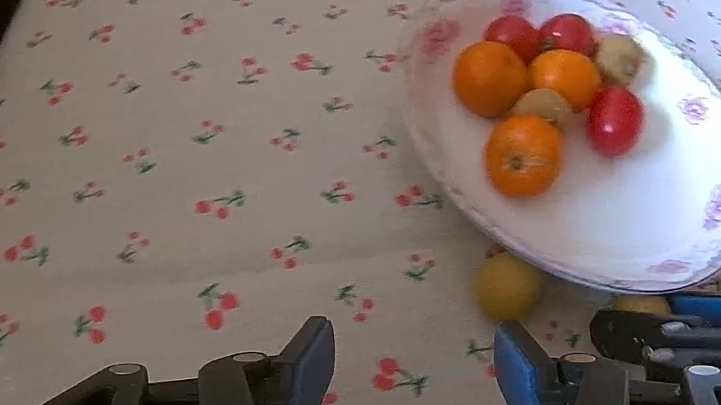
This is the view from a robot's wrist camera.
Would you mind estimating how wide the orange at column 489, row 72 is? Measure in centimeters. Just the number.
3.3

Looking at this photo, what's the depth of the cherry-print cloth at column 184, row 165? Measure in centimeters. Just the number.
21.9

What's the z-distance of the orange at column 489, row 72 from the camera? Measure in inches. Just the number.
9.6

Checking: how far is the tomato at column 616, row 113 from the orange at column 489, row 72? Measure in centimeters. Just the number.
6.6

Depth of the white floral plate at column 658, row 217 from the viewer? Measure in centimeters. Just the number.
25.7

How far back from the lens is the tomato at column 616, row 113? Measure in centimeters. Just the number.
25.8

